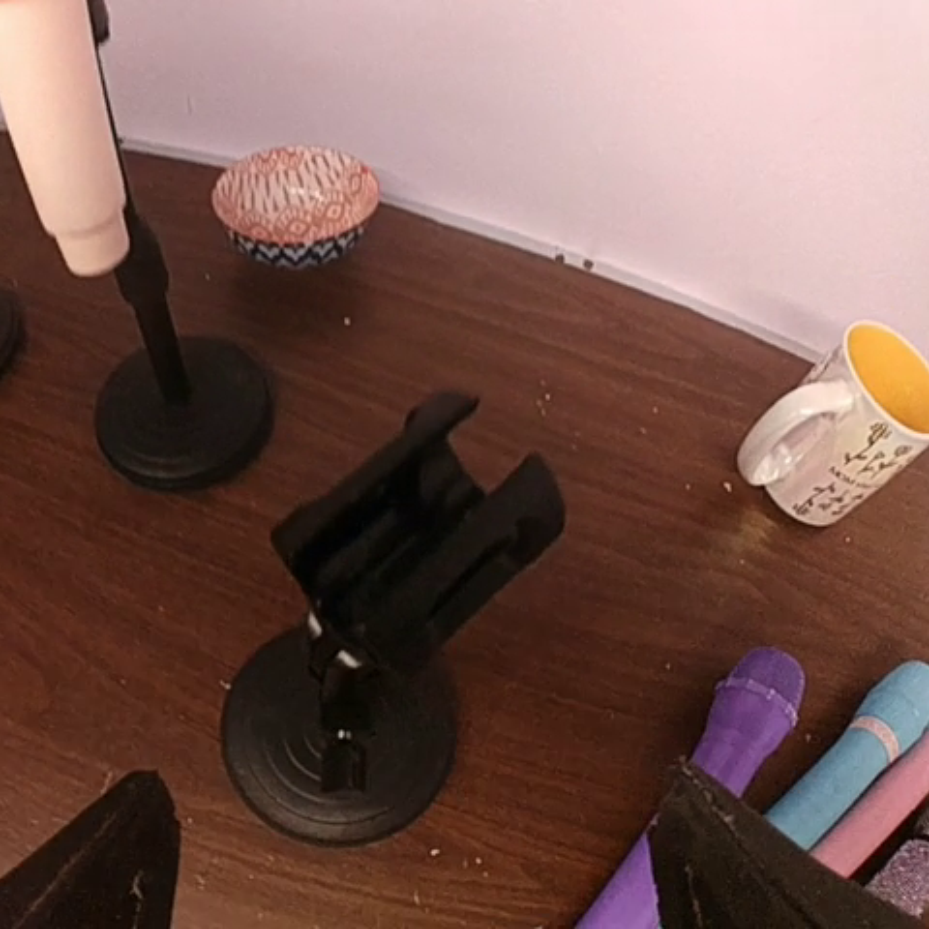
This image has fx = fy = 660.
In a y-up frame laid over the photo, is the y component of the offset vector from the mug toward the cream microphone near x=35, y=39 positive or negative? -> positive
Considering only the cream microphone and the mug, is the cream microphone in the background or the foreground? -> the foreground
In pixel coordinates, is x of the cream microphone minus x of the mug positive or negative? -> negative
If the camera may only move in a straight line, which of the mug or the cream microphone is the shorter trip to bump? -> the cream microphone
Suppose a detector swapped the horizontal pixel positions of the cream microphone and the mug, with x growing rightward. Would the x-value it gives the cream microphone be too large or too small? -> too large
